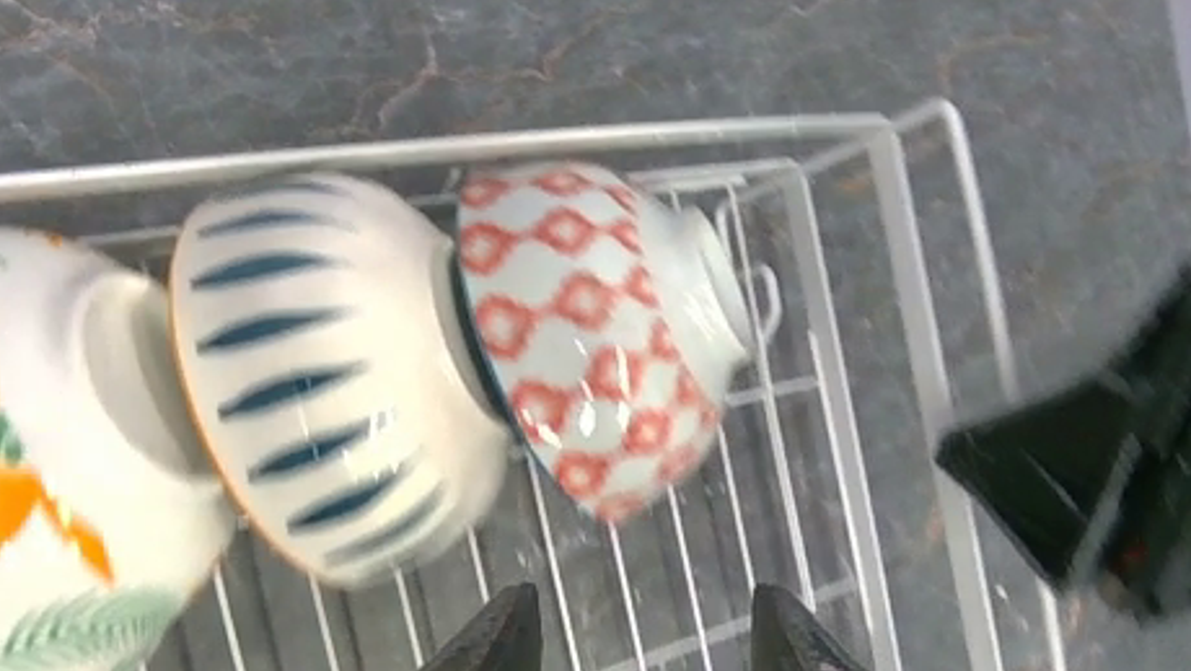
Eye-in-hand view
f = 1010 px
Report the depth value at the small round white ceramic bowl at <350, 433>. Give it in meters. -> 0.234 m
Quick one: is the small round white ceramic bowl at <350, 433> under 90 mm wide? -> yes
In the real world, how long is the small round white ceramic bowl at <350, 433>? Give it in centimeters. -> 9.7 cm
